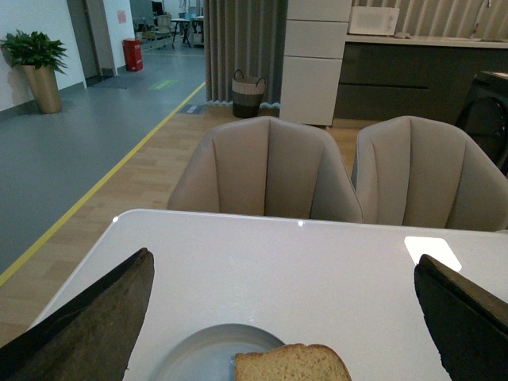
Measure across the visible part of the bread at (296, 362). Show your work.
True span ~ 13.6 cm
Edge pixels: (234, 362), (343, 362)
Span in the image = 343 - 234 = 109 px
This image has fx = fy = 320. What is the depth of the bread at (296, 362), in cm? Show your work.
Depth = focal length * true span / span in the image = 320 * 13.6 / 109 = 39.9 cm
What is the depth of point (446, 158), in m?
0.840
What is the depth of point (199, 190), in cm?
79.4
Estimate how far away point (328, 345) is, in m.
0.445
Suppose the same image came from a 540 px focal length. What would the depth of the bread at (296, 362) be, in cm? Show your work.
Depth = focal length * true span / span in the image = 540 * 13.6 / 109 = 67.4 cm
